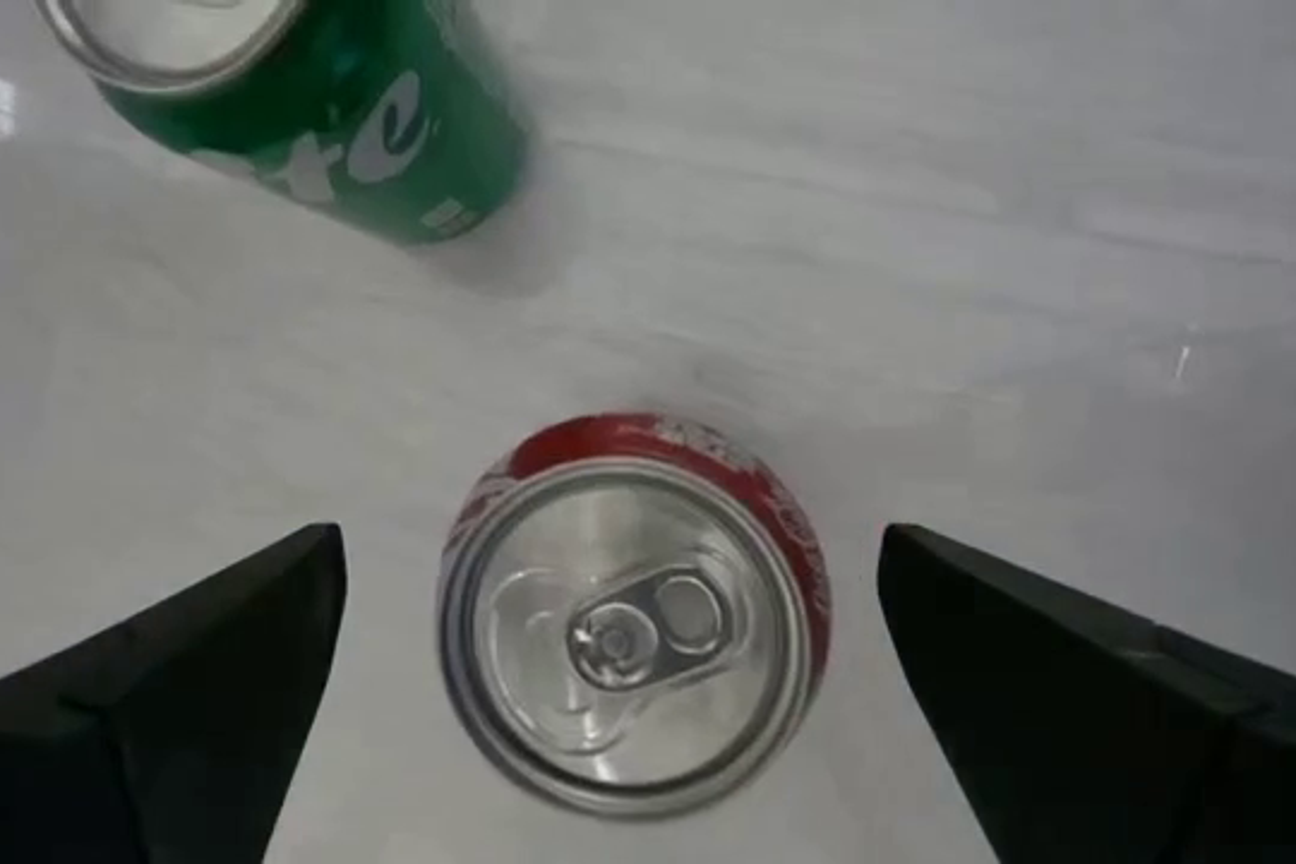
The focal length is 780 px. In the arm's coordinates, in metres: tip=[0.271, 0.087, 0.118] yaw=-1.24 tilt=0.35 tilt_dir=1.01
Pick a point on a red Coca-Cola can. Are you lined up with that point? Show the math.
Red Coca-Cola can: at (630, 630)
Where the gripper would land: (633, 552)
Error right in the image ≈ 0.000 m
Error up in the image ≈ -0.012 m
Image right, in the arm's axes = (cos(yaw), sin(yaw)) = (cos(-1.24), sin(-1.24)) = (0.325, -0.946)
Image up, in the arm's axes = (-sin(yaw), cos(yaw)) = (0.946, 0.325)
Move = error right × image right + error up × image up = 0.000 × (0.325, -0.946) + (-0.012) × (0.946, 0.325) = (-0.011, -0.004) m
Goal = tip + move = (0.271, 0.087) + (-0.011, -0.004) = (0.260, 0.083) m
Distance to move = √((-0.011)² + (-0.004)²) = 0.012 m
Lined up (within 0.02 m)? 0.012 < 0.02, so yes
